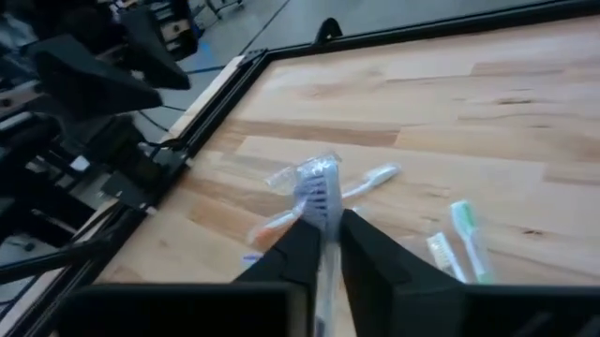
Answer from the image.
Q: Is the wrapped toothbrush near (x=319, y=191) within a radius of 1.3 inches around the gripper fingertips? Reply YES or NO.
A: YES
